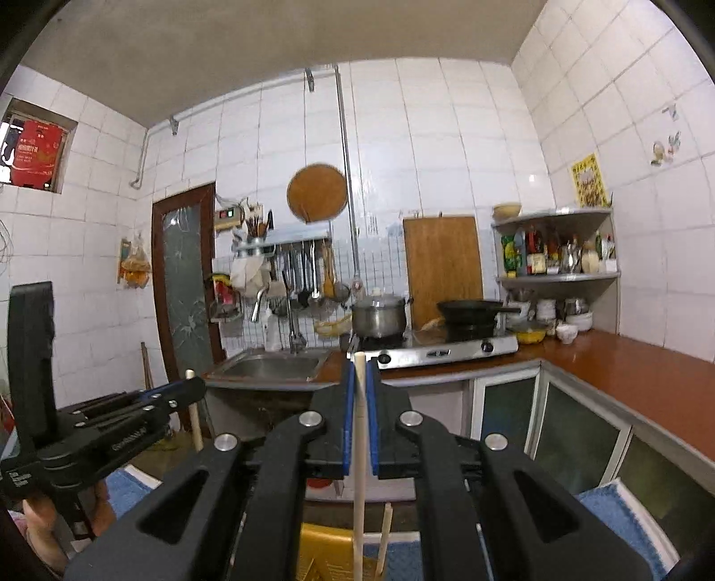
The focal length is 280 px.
Question: Camera distance of the spot at (187, 127)? (in cm) Roughly is fine. Just the number.
Answer: 160

Question: How far away does the spot at (206, 270) sit from the point where this was shot? (in cm) Roughly is fine. Just the number.
Answer: 164

Question: farther from camera: the spot at (540, 198) or the spot at (514, 360)?
Answer: spot at (540, 198)

Question: How far from the camera would you say the spot at (418, 333) is? (in cm) Roughly is fine. Just the number.
Answer: 130

